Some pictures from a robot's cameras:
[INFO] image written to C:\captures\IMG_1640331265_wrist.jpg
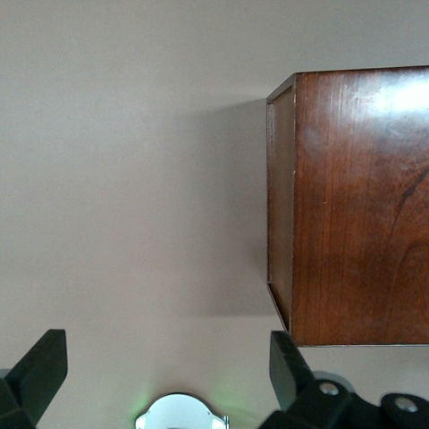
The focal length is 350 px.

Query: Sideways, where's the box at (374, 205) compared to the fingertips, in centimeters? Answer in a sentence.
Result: I need to move sideways to line up with the box at (374, 205), and the move is 23.2 centimetres to the right.
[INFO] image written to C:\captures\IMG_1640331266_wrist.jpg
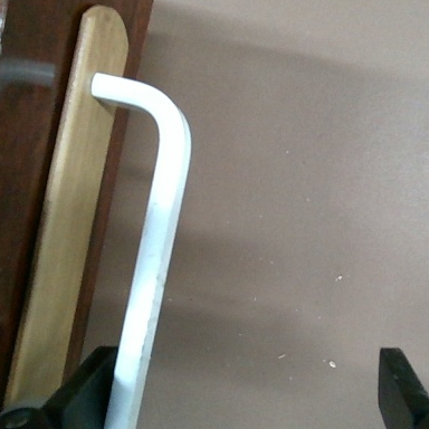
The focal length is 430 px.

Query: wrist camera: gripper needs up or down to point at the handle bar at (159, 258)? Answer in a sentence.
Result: For pointing at the handle bar at (159, 258), the required shift in the wrist image is up.
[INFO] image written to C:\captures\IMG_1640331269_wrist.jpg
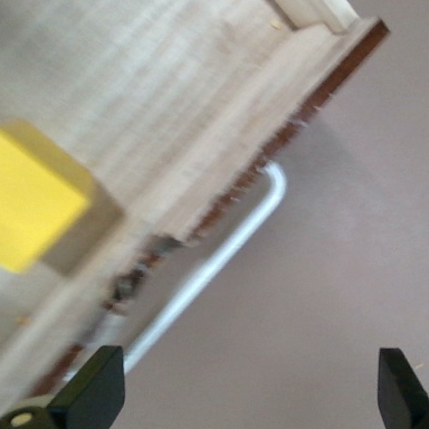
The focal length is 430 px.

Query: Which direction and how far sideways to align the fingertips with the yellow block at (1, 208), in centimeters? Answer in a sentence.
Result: The lateral shift required before the jaws line up with the yellow block at (1, 208) is 10.8 centimetres to the left.
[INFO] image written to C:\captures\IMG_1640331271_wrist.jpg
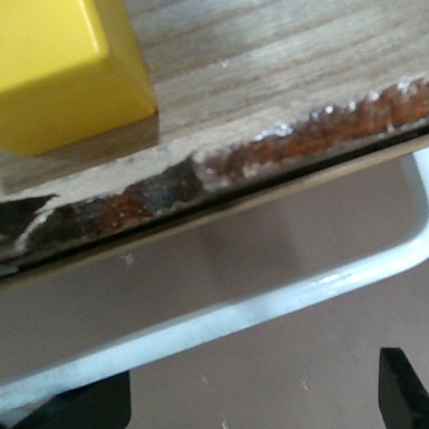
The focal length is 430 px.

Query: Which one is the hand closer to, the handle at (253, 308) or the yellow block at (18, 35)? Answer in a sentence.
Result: Between the handle at (253, 308) and the yellow block at (18, 35), my fingertips are closest to the handle.
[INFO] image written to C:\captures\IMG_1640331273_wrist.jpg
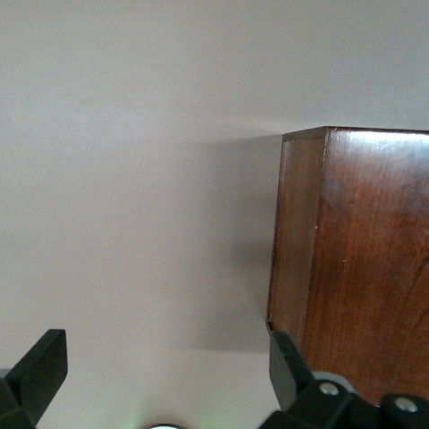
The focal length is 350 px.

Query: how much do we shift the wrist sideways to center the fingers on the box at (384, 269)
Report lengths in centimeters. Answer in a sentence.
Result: The side-to-side move that centers the gripper on the box at (384, 269) is 23.9 centimetres to the right.
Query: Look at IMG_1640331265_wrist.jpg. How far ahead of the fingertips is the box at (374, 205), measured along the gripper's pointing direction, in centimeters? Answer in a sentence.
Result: Projected onto the approach axis, the distance from the fingertips to the box at (374, 205) comes to 25.8 centimetres.
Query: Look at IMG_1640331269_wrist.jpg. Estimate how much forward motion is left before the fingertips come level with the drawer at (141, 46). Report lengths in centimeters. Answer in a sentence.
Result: The approach depth from the fingertips to the drawer at (141, 46) is about 7.9 centimetres.
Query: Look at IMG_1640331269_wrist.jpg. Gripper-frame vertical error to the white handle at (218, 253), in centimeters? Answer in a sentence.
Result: The gripper's vertical error to the white handle at (218, 253), expressed in its own frame, is 2.7 centimetres up.
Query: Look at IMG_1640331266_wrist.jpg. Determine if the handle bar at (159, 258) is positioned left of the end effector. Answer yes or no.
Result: Yes
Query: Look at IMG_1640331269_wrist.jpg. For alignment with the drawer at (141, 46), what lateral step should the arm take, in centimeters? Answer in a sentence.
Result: The TCP must translate sideways to align with the drawer at (141, 46), by 6.3 centimetres to the left.
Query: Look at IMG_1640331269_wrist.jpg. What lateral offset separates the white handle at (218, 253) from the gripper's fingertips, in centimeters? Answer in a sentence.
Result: To be in line with the white handle at (218, 253), the fingertips should slide 2.5 centimetres to the left.
